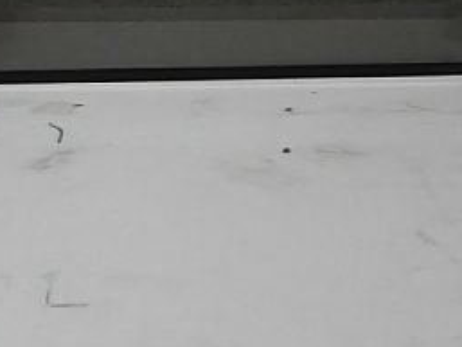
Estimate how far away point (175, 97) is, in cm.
63.4
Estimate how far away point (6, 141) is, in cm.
56.9
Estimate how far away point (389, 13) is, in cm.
64.8
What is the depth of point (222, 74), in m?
0.669
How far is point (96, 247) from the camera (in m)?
0.450
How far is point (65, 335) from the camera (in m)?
0.384
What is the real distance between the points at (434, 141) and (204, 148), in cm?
14.4
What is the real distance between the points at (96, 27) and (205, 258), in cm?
27.1
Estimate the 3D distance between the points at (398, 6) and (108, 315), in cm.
34.4
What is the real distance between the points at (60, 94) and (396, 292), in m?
0.323
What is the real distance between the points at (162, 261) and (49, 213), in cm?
8.3
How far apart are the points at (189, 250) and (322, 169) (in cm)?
11.4
